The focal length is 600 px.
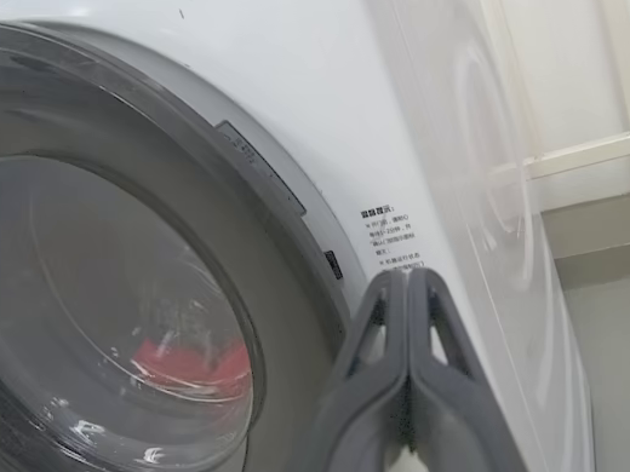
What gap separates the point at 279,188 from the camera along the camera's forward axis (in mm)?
378

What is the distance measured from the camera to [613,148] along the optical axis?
1137 mm

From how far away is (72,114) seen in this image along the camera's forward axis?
0.40 meters

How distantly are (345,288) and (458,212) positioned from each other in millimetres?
95

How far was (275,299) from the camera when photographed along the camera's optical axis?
1.286 feet

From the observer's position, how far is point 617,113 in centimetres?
115.2

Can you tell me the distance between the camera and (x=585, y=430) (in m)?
0.72

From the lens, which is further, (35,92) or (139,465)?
(139,465)

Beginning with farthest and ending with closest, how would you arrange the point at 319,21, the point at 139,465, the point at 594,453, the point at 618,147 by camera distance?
1. the point at 618,147
2. the point at 594,453
3. the point at 139,465
4. the point at 319,21

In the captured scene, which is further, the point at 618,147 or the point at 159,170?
the point at 618,147

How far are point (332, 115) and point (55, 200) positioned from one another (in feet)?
1.00

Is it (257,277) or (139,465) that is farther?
(139,465)

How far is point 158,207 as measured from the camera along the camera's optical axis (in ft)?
1.35

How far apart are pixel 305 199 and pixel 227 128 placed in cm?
6.7

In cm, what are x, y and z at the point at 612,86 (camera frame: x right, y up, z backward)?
(60.7, 30.3, -113.7)

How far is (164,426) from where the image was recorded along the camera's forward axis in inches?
24.29

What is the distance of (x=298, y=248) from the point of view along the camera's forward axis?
368mm

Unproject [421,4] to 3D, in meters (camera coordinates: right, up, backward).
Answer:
(0.078, 0.172, -0.425)

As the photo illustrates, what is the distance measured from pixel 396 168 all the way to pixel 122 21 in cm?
20.3

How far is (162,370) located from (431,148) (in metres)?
0.40

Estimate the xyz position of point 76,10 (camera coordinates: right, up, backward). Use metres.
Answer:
(-0.157, 0.150, -0.404)

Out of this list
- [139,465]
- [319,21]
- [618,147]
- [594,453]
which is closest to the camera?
[319,21]

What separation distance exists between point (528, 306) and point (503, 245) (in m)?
0.08
